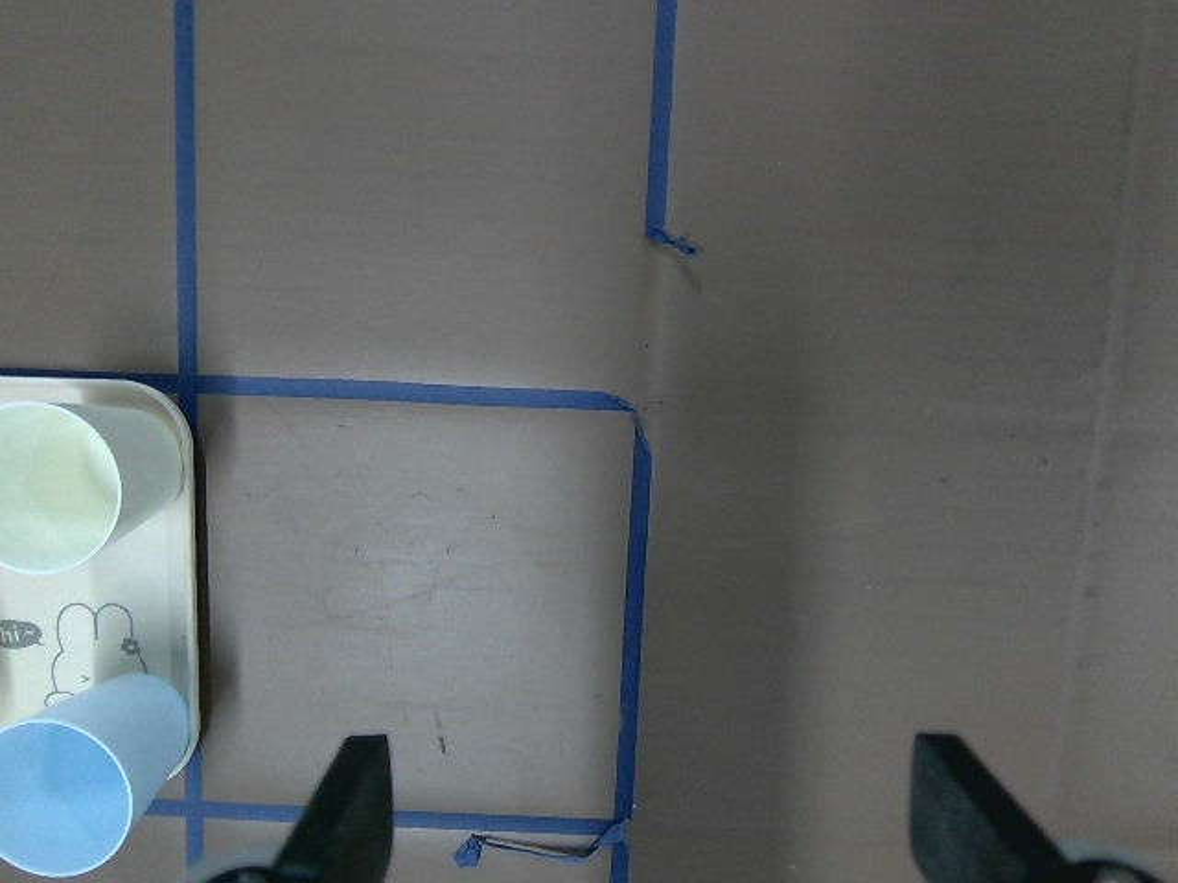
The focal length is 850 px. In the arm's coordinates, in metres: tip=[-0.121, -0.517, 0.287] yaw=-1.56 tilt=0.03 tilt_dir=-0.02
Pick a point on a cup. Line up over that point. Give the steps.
Cup: at (87, 762)
Going straight down, the gripper lands at: (621, 509)
Error right in the picture ≈ -0.286 m
Error up in the picture ≈ -0.130 m
Picture right, in the arm's axes = (cos(yaw), sin(yaw)) = (cos(-1.56), sin(-1.56)) = (0.011, -1.000)
Picture up, in the arm's axes = (-sin(yaw), cos(yaw)) = (1.000, 0.011)
Move = error right × picture right + error up × picture up = -0.286 × (0.011, -1.000) + (-0.130) × (1.000, 0.011) = (-0.133, 0.285) m
New position = tip + move = (-0.121, -0.517) + (-0.133, 0.285) = (-0.254, -0.232) m
Distance to move = √((-0.133)² + 0.285²) = 0.315 m
Lined up already (within 0.02 m)? 0.315 ≥ 0.02, so no
